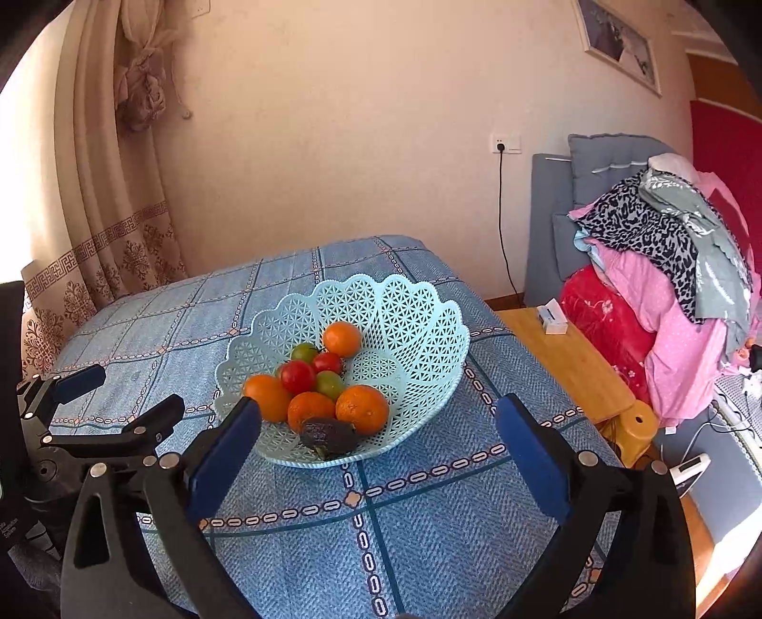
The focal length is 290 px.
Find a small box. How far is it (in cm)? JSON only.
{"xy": [551, 314], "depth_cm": 97.3}
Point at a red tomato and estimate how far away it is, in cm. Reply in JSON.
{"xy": [297, 374], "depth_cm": 22.4}
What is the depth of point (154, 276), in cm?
79.1
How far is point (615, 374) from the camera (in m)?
0.735
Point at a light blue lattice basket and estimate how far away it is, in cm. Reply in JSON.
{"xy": [411, 355], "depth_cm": 27.4}
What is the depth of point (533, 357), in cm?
26.9
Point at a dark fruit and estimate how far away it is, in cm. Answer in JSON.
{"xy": [329, 437], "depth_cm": 17.1}
